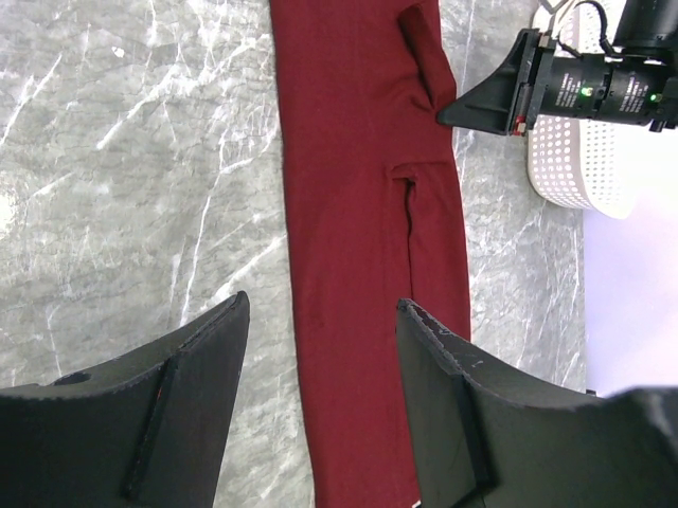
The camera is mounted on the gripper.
sideways offset the cloth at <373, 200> vs gripper
1.5 inches to the right
How far in front of the end effector tip, along its axis, is the cloth?
approx. 8.8 inches
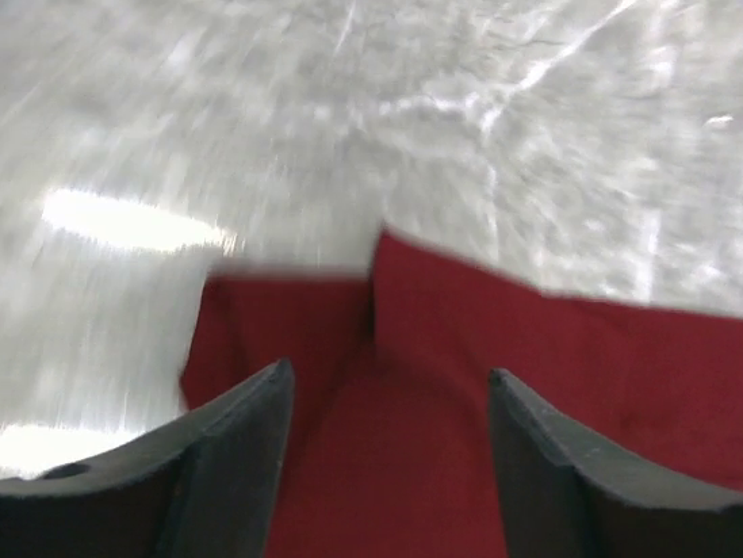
sideways offset the cloth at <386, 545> vs gripper
0.3 inches to the left
How far in front of the end effector tip, along its axis, is the cloth?
approx. 0.4 inches
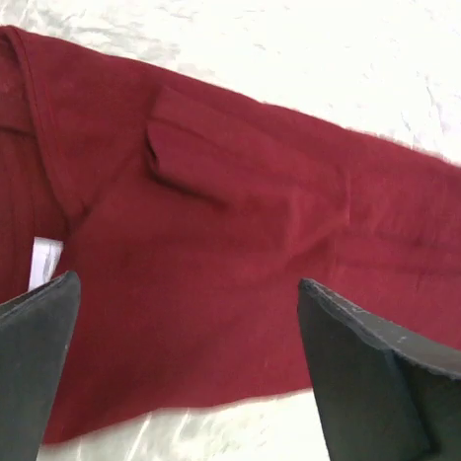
sideways offset the white label vs gripper
3.4 inches to the left
How far in front of the end effector tip, along its axis, is the cloth at <191, 196>?
approx. 4.4 inches
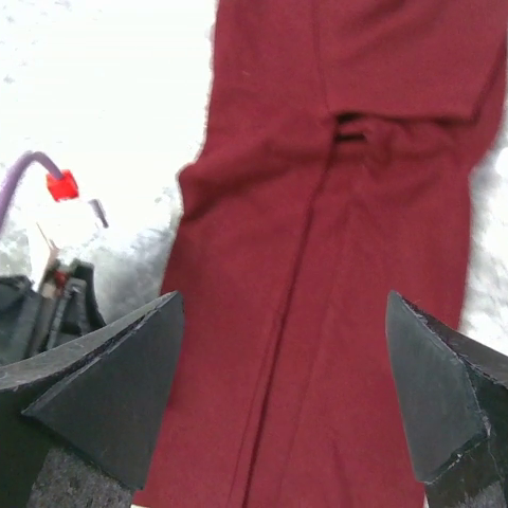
sideways offset the cloth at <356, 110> vs gripper
1.9 inches to the right
How far in front of the end effector tip, along its axis, is the cloth?
approx. 8.0 inches
